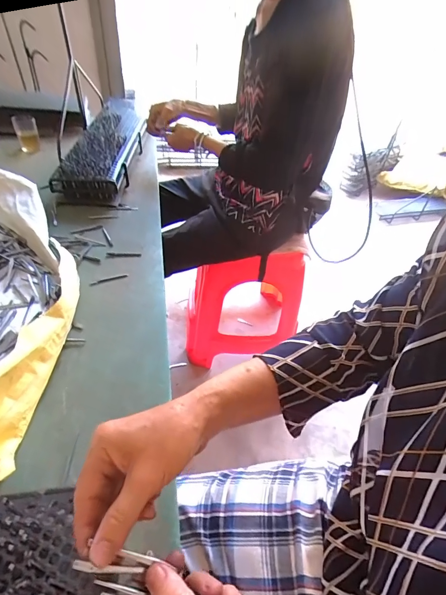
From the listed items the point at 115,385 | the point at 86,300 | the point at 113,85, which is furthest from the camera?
the point at 113,85

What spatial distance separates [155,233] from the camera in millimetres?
734

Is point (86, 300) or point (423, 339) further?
point (86, 300)

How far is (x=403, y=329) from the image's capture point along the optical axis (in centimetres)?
30.0

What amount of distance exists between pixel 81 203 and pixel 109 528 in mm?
737

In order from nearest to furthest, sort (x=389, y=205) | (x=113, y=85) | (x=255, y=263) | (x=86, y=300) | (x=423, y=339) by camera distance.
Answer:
1. (x=423, y=339)
2. (x=86, y=300)
3. (x=255, y=263)
4. (x=113, y=85)
5. (x=389, y=205)

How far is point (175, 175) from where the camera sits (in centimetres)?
250.1

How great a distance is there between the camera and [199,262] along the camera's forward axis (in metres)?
0.893

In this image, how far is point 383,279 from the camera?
245.5 centimetres

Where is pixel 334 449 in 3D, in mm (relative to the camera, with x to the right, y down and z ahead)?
(352, 481, 1061)

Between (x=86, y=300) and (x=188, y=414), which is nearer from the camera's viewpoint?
(x=188, y=414)

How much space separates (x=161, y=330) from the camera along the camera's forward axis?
520mm

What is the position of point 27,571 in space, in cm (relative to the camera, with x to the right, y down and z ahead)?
(-15.3, 21.5, 26.3)

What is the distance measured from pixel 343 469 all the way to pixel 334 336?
7.27 inches

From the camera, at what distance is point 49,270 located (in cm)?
60.6

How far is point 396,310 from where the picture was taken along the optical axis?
0.302 m

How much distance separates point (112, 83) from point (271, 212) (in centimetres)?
176.8

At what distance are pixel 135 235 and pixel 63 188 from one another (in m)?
0.228

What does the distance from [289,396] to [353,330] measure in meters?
0.096

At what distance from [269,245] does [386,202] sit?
1765 millimetres

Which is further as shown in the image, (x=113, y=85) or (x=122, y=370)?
(x=113, y=85)

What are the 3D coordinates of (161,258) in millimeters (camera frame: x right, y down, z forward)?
(-125, -80, 680)

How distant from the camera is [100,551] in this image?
227 mm
